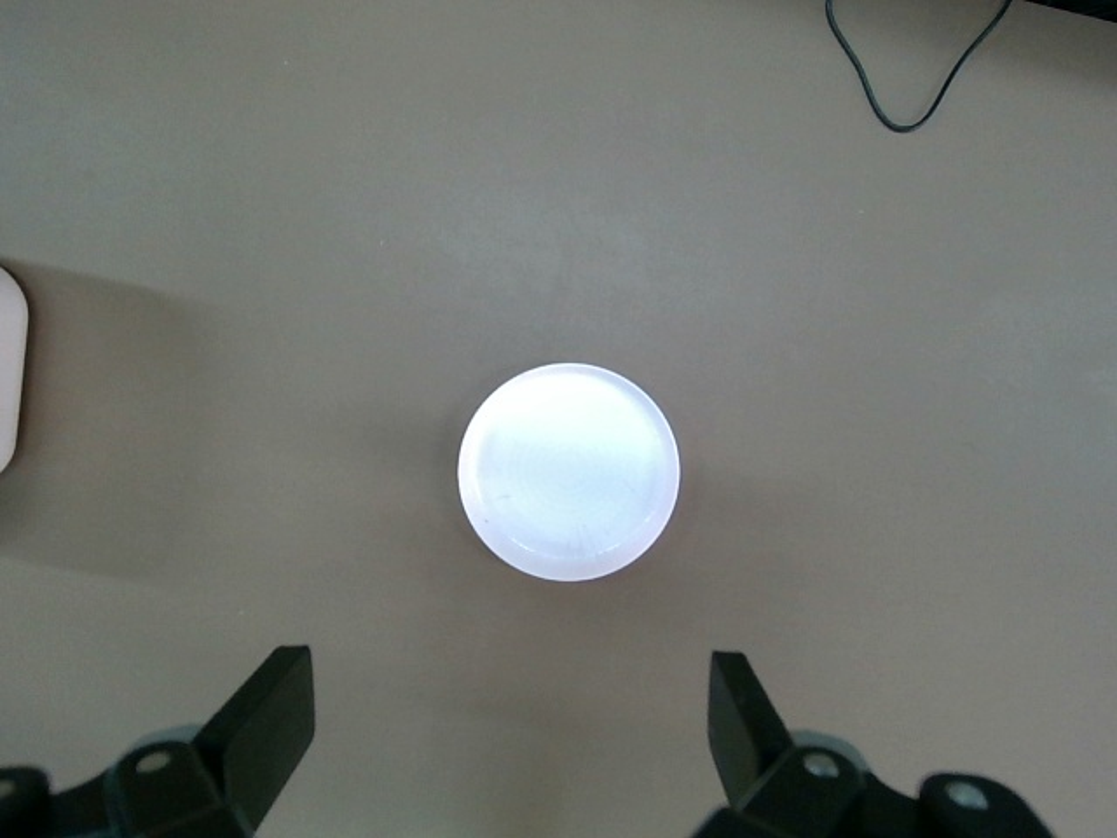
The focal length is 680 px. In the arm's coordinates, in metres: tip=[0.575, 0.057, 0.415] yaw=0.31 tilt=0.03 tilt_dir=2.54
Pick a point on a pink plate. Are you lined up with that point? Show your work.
Pink plate: pixel (568, 470)
Spot straight below the gripper: (554, 447)
Gap right in the picture ≈ 0.011 m
Gap up in the picture ≈ -0.020 m
Picture right, in the arm's axes = (cos(yaw), sin(yaw)) = (cos(0.31), sin(0.31)) = (0.952, 0.305)
Picture up, in the arm's axes = (-sin(yaw), cos(yaw)) = (-0.305, 0.952)
Move = gap right * picture right + gap up * picture up = 0.011 * (0.952, 0.305) + (-0.020) * (-0.305, 0.952) = (0.017, -0.016) m
Goal = tip + move = (0.575, 0.057) + (0.017, -0.016) = (0.592, 0.041) m
Distance to move = sqrt(0.017^2 + (-0.016)^2) = 0.023 m
Lined up (within 0.02 m)? 0.023 >= 0.02, so no
